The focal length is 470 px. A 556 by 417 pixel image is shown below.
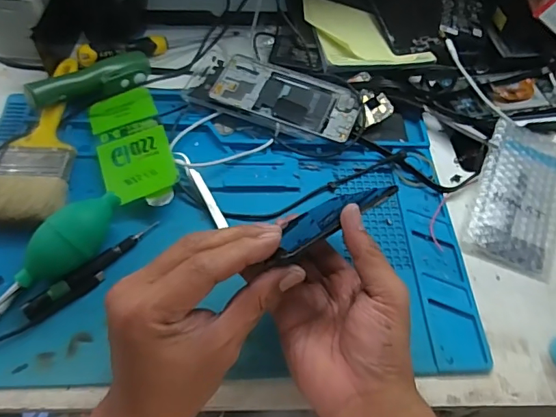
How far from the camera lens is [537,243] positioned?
480 millimetres

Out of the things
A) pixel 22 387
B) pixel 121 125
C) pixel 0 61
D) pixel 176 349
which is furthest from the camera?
pixel 0 61

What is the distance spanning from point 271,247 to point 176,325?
7.2 centimetres

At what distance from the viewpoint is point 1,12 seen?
520 mm

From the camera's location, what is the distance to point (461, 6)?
631 mm

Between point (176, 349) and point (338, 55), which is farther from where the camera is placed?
point (338, 55)

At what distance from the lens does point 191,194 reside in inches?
18.76

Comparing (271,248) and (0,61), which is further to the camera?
(0,61)

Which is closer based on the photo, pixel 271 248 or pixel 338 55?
pixel 271 248

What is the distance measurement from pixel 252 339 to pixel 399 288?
5.55 inches

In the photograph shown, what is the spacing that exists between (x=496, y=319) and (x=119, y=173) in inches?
15.22

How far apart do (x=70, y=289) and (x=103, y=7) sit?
347 mm

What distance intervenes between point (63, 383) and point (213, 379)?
0.542 feet

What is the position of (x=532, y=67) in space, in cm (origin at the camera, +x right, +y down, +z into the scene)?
(34.3, -19.0, 62.7)

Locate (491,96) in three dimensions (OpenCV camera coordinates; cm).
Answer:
(25.9, -13.6, 56.6)

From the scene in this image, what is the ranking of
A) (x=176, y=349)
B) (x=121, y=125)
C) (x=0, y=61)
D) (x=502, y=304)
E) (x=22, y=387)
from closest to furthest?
1. (x=176, y=349)
2. (x=22, y=387)
3. (x=502, y=304)
4. (x=121, y=125)
5. (x=0, y=61)

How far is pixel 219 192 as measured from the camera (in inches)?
18.96

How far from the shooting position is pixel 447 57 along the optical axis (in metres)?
0.579

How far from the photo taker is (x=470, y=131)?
0.528 metres

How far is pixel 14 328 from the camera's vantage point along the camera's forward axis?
406 mm

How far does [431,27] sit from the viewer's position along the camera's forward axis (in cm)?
60.1

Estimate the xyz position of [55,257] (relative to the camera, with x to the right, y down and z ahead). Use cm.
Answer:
(-18.9, 4.1, 40.9)

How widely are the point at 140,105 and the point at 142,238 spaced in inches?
6.51
